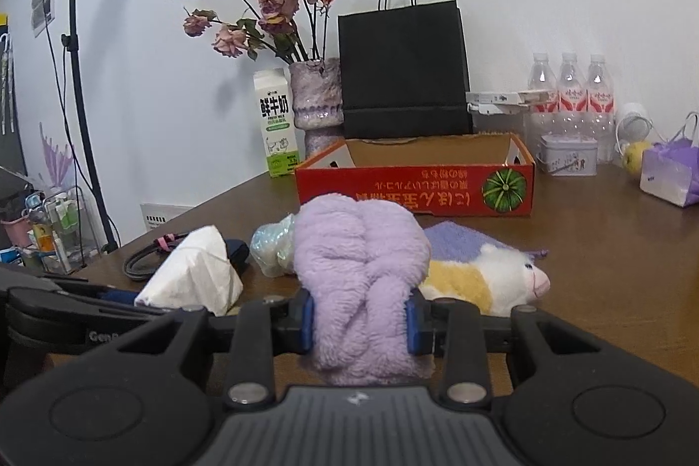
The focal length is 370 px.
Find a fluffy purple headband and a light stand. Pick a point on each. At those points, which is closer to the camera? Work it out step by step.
Fluffy purple headband: at (364, 261), depth ≈ 12.8 cm
Light stand: at (73, 35), depth ≈ 69.3 cm
Depths: 12.8 < 69.3
Closer to the camera: fluffy purple headband
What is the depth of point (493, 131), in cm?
67.7
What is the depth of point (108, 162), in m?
1.369
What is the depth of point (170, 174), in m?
1.207
